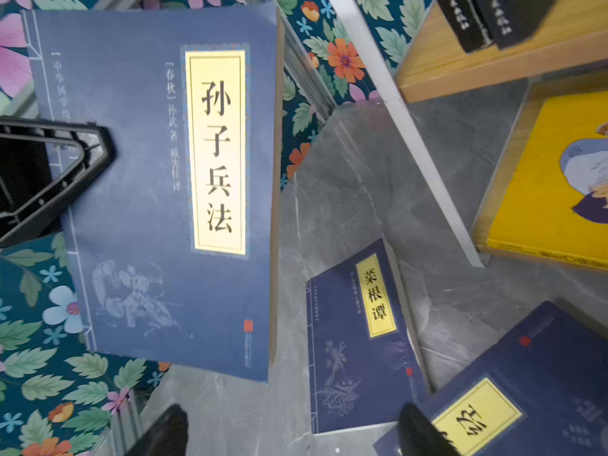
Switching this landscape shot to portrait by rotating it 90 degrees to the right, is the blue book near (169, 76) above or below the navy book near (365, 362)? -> above
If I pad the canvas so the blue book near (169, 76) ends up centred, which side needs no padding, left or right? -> right
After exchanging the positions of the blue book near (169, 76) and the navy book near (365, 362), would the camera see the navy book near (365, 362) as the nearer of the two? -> yes
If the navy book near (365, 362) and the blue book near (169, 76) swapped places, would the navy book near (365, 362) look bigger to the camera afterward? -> yes
